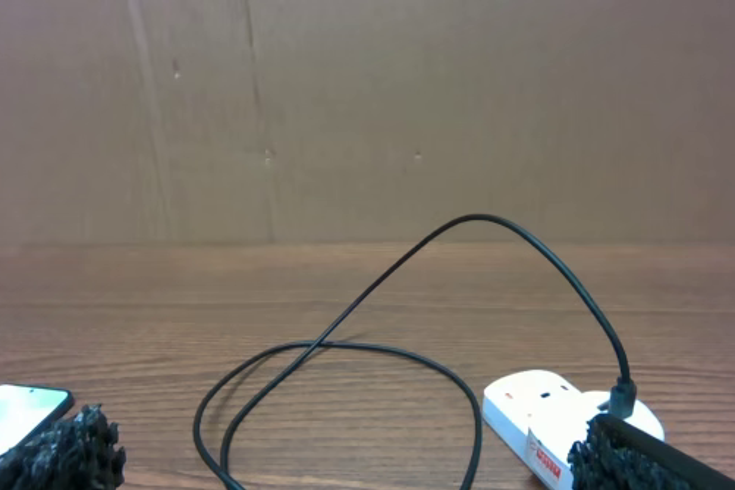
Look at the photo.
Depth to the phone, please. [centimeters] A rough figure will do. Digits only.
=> 36
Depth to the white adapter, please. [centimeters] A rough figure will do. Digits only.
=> 32
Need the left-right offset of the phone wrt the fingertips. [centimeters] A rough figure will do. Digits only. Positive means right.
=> -26
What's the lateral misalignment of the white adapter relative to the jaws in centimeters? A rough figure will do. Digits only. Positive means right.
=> 11
